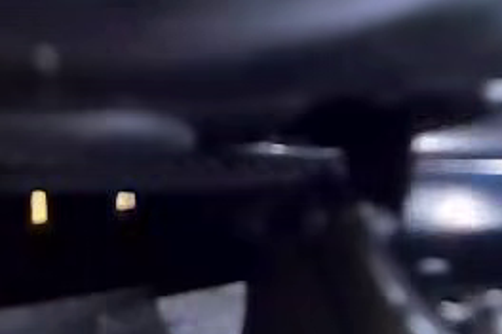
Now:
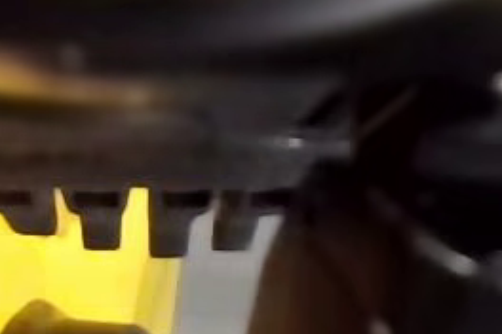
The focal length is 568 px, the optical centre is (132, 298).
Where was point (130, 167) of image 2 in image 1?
on the gripper
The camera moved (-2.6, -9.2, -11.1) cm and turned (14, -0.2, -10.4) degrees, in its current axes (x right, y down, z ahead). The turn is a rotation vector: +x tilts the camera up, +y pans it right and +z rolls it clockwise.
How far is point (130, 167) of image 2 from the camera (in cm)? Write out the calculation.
In image 1: it moves with the camera, so can't triangulate
Depth ≈ 6.2 cm
